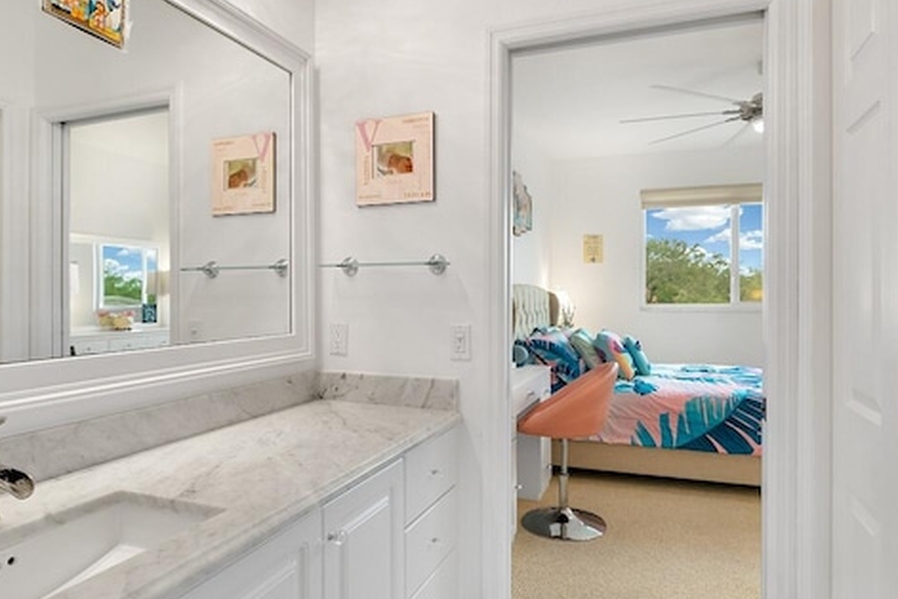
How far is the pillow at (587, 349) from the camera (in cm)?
391.0
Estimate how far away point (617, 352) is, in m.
3.982
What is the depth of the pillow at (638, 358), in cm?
421.9
